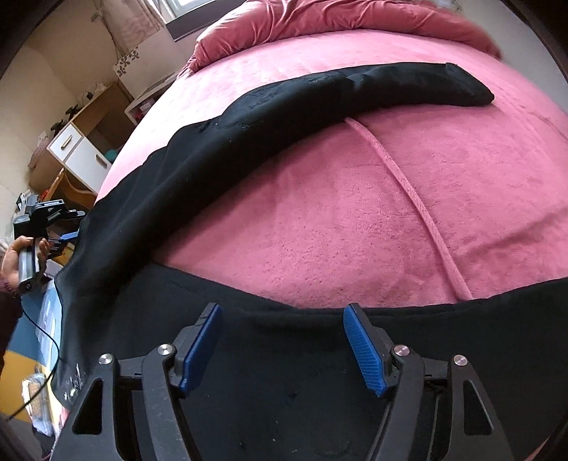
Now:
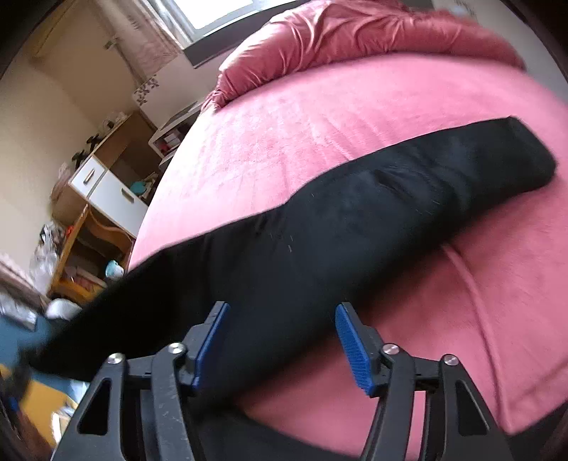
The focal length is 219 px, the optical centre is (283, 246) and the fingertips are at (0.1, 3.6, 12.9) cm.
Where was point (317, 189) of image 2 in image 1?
[247, 95]
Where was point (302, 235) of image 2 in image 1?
[229, 118]
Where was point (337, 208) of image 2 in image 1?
[258, 99]
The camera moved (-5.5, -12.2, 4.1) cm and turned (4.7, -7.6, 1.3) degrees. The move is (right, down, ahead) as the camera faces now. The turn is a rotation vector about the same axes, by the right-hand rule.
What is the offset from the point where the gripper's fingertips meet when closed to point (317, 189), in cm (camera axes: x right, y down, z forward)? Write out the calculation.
Match in image 1: (247, 95)
Lens distortion: too large to triangulate
Depth ≈ 21.3 cm
Right of the camera ≈ 3.4 cm
Down from the camera ≈ -5.7 cm
From the fingertips = (right, down, depth) - fingertips = (3.4, -5.7, 21.3) - (0.1, 3.6, 12.9) = (3.3, -9.3, 8.4) cm
Between the fingers? no
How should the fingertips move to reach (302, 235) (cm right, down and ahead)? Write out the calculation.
Match in image 1: (229, 118)
Lens distortion: too large to triangulate
Depth ≈ 18.8 cm
Right of the camera = (x - centre x) × depth / focal length = (302 - 283) × 18.8 / 219 = 1.6 cm
Down from the camera = (y - centre y) × depth / focal length = (235 - 246) × 18.8 / 219 = -0.9 cm
From the fingertips = (right, down, depth) - fingertips = (1.6, -0.9, 18.8) - (0.1, 3.6, 12.9) = (1.5, -4.5, 5.9) cm
Between the fingers? no
